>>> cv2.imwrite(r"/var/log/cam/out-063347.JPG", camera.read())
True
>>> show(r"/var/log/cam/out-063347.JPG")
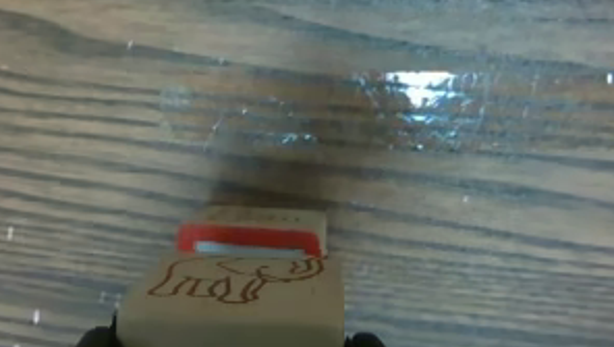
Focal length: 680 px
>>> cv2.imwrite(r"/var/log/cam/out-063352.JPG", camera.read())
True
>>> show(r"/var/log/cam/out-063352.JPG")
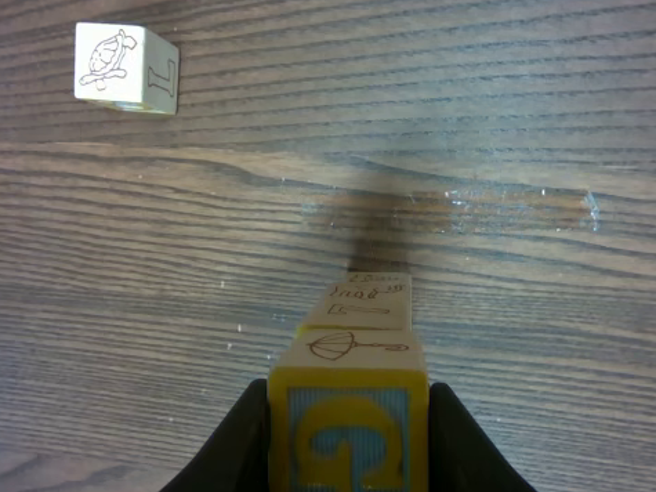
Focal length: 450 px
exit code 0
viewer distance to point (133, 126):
22.1cm
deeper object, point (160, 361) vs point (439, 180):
point (160, 361)
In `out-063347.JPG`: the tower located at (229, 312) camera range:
8.6cm
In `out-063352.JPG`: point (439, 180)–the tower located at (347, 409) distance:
13.6cm
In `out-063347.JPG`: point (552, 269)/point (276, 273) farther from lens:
point (552, 269)
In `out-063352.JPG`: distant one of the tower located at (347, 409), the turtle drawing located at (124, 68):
the turtle drawing
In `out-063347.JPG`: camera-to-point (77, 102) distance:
16.9cm
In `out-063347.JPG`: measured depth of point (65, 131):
17.0cm
